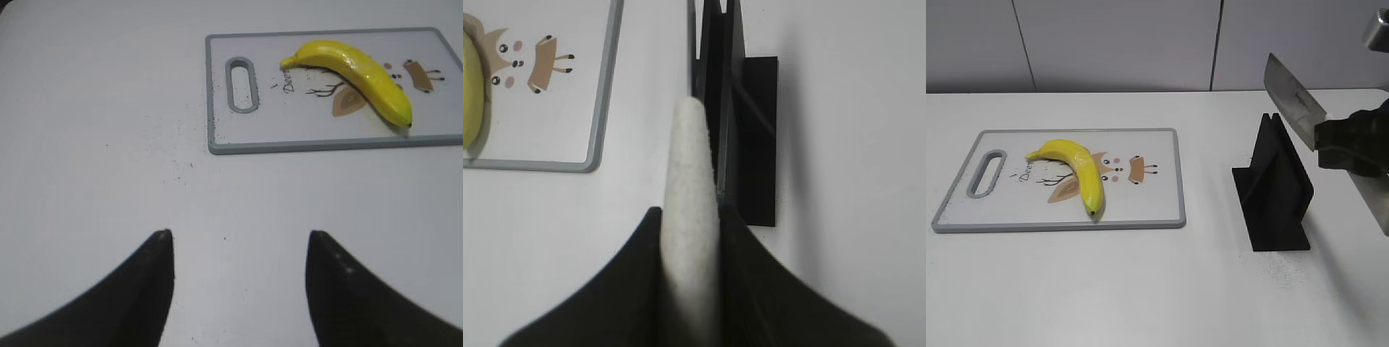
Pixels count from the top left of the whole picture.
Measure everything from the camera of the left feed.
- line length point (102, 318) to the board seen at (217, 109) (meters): 0.407
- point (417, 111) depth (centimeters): 45.1
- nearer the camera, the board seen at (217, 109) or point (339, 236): point (339, 236)
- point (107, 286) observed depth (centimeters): 8.3
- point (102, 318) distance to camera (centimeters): 6.9
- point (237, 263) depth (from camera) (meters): 0.342
